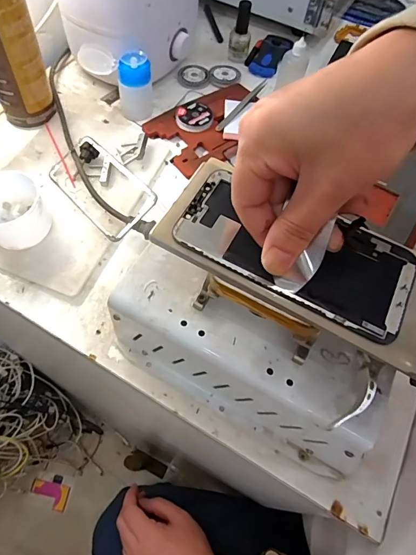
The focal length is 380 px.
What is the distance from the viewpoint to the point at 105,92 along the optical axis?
1.725ft

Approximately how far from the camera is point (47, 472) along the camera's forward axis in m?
0.94

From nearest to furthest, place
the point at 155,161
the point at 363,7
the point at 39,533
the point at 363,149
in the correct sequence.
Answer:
the point at 363,149 → the point at 155,161 → the point at 363,7 → the point at 39,533

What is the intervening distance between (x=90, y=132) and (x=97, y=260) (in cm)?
19.1

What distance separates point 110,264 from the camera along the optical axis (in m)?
0.40

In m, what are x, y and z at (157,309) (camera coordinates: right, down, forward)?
(-0.039, 0.024, 0.286)

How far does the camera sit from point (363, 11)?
67.6 centimetres

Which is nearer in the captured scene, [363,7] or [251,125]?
[251,125]

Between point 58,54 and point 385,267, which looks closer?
point 385,267

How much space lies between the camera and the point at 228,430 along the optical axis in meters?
0.33

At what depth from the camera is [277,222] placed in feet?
0.70

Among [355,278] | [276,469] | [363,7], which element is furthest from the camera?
[363,7]

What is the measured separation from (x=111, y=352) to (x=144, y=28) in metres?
0.39

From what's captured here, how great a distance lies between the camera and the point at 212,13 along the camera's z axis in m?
0.64

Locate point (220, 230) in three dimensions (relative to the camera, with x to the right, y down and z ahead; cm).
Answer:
(0.8, -3.0, 24.4)

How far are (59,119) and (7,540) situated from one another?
0.95 metres

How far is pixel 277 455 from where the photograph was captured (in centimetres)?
32.4

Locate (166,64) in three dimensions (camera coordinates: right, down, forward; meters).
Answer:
(-0.059, -0.299, 0.521)

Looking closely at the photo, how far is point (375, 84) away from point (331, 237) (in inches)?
3.16

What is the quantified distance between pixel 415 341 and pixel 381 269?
46mm

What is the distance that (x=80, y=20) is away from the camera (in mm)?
450

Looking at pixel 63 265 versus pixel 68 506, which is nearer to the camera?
pixel 63 265

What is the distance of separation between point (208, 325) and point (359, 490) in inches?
7.33
